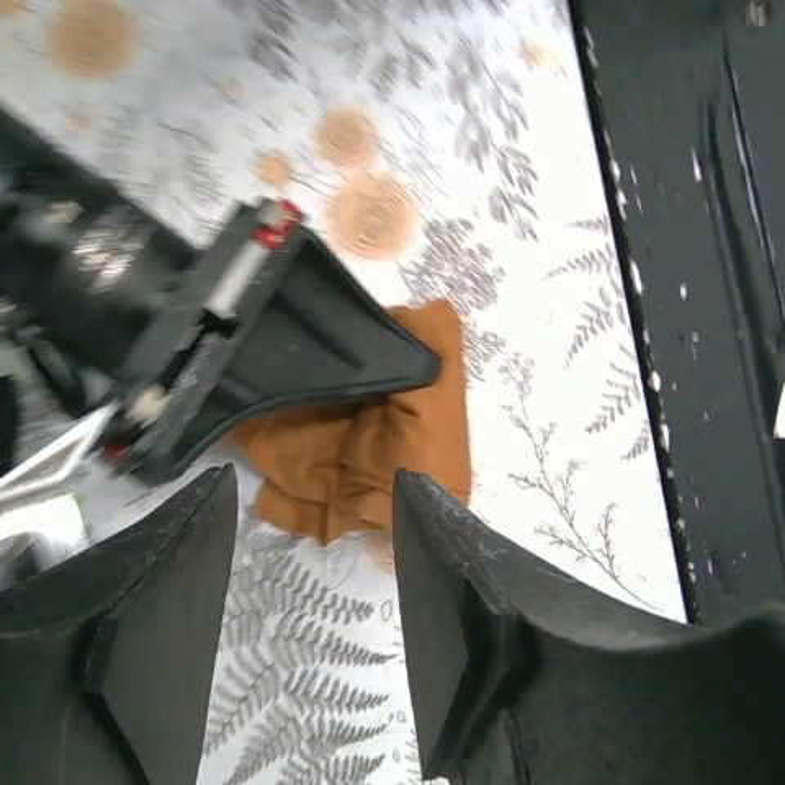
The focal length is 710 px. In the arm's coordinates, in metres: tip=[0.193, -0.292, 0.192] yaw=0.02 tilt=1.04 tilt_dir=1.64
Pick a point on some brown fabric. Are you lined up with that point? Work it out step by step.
Brown fabric: pixel (331, 450)
Where the gripper would land if lowered straight down: (344, 503)
Offset right in the image: about -0.006 m
Offset up in the image: about 0.022 m
Image right, in the arm's axes = (cos(yaw), sin(yaw)) = (cos(0.02), sin(0.02)) = (1.000, 0.020)
Image up, in the arm's axes = (-sin(yaw), cos(yaw)) = (-0.020, 1.000)
Move = offset right * image right + offset up * image up = -0.006 * (1.000, 0.020) + 0.022 * (-0.020, 1.000) = (-0.006, 0.022) m
New position = tip + move = (0.193, -0.292) + (-0.006, 0.022) = (0.187, -0.270) m
Distance to move = sqrt((-0.006)^2 + 0.022^2) = 0.023 m
Lined up (within 0.02 m)? 0.023 >= 0.02, so no
